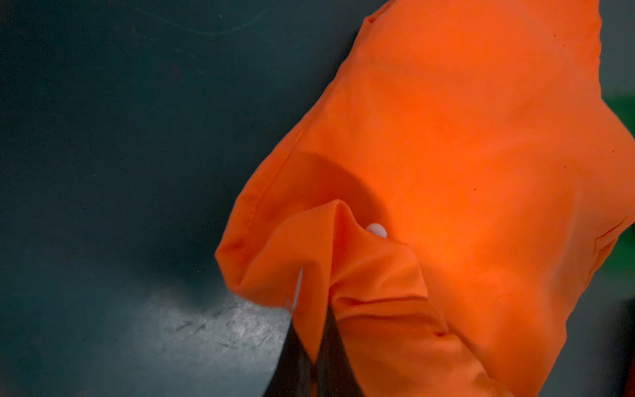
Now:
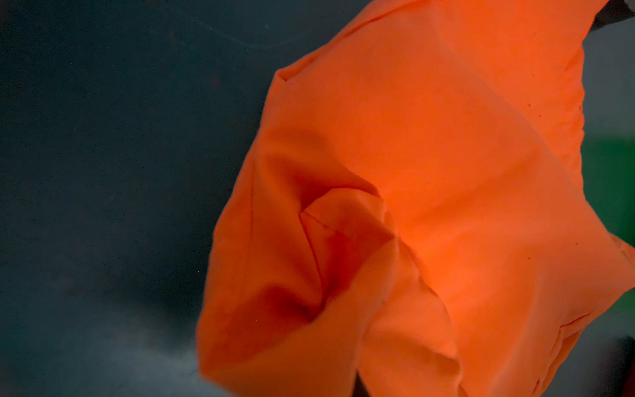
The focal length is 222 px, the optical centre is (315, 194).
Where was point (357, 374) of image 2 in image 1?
moved
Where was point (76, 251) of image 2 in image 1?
[76, 224]
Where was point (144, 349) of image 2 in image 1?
[139, 308]
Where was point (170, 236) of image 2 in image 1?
[155, 209]
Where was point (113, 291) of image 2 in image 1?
[110, 258]
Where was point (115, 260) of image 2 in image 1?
[109, 231]
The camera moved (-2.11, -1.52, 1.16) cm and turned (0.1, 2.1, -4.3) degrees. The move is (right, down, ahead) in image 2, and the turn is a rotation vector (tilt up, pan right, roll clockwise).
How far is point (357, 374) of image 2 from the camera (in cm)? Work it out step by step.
In image 1: it moved, so can't triangulate
Depth ≈ 6.1 cm
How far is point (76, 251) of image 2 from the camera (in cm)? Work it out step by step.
In image 1: (76, 224)
Lens distortion: small
With the camera's turn undone = (76, 224) rotated by (-0.1, -2.1, 4.3) degrees = (56, 207)
Disparity in y = 207 − 251 = -44 px
Pixels from centre = 207 − 194 = 13 px
Depth = (focal length × move down − pixels from centre × move ahead) / disparity = (222 × (-1.52) − 13 × 1.16) / (-44) = (-337.44 − 15.08) / (-44) = -352.52 / (-44) = 8.0 cm
